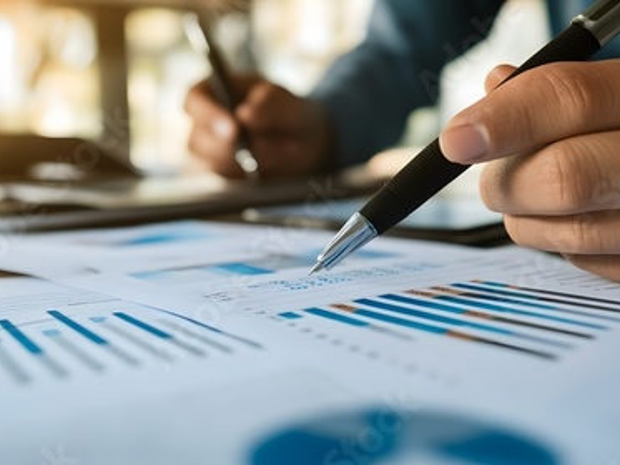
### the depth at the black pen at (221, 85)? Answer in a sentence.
In camera coordinates, the black pen at (221, 85) has a depth of 65.4 centimeters.

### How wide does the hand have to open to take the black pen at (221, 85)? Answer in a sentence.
The width across the black pen at (221, 85) works out to 1.2 centimeters.

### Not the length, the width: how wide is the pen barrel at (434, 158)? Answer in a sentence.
Width-wise, the pen barrel at (434, 158) comes in at 1.2 centimeters.

